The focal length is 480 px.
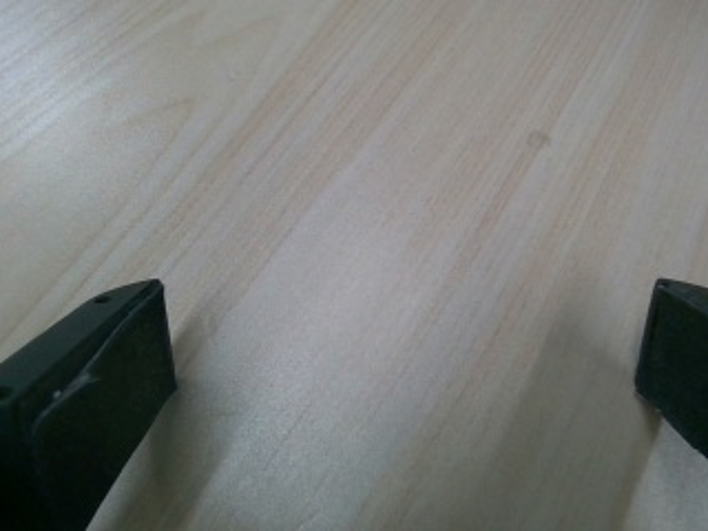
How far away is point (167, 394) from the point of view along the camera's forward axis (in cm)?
9.3

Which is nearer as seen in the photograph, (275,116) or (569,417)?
(569,417)

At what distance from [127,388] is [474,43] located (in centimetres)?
13.2

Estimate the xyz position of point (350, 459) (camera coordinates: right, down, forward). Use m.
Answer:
(-0.001, 0.038, 0.093)

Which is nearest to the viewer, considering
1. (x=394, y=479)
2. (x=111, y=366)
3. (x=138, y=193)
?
(x=111, y=366)

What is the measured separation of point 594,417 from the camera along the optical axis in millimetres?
96

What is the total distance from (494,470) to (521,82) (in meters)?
0.10

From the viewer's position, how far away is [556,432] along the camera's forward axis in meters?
0.10

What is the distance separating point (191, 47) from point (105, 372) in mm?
111

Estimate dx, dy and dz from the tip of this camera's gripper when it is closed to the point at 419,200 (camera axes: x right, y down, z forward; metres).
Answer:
(0.006, -0.024, 0.006)

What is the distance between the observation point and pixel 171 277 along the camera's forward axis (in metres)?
0.11

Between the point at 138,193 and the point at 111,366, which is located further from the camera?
the point at 138,193

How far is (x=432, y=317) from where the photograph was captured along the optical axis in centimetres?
10.6

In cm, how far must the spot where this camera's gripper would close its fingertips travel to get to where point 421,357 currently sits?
1.7

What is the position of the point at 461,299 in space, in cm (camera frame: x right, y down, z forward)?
(2.4, 0.8, 10.7)

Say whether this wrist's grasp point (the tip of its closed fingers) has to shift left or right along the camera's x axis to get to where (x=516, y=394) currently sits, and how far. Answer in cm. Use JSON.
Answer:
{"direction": "right", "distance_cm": 2.3}

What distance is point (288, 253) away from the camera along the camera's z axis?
11.3 centimetres

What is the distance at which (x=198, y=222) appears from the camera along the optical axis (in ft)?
0.38

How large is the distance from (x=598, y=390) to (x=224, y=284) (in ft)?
0.27

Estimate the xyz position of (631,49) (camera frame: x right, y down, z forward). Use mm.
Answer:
(83, -64, 142)

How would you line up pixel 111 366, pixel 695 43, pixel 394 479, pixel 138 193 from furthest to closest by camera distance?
pixel 695 43 → pixel 138 193 → pixel 394 479 → pixel 111 366

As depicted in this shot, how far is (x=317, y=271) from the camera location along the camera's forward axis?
111 mm

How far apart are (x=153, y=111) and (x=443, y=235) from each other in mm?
86

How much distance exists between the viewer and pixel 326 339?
0.340ft

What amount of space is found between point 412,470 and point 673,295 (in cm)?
5.6

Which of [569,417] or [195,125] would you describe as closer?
[569,417]

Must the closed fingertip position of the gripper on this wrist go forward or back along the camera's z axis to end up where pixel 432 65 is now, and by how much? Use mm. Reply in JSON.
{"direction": "forward", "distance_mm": 26}
